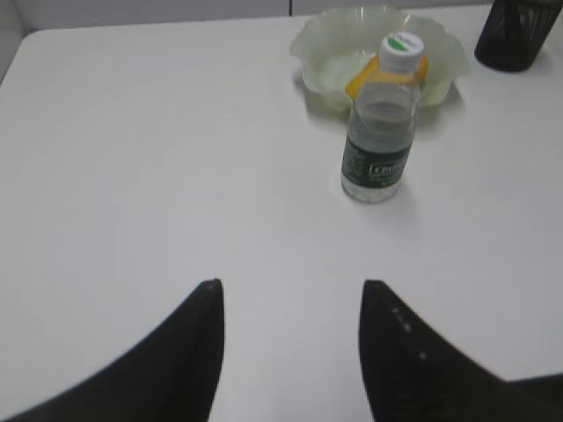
(1) Image-space vertical direction needed to move the bottle onto the pen holder at (519, 25): up or down?
Solution: Up
(2) Can you tell me if the bottle is narrow enough for a gripper that opens to 100mm?
Solution: Yes
(3) To bring the bottle to the pen holder at (519, 25), is the motion to the right or to the left in the image?
Solution: Right
(4) Would a robot that picked up the pen holder at (519, 25) and carried it to the bottle need to move it farther from the camera or closer to the camera?
Solution: Closer
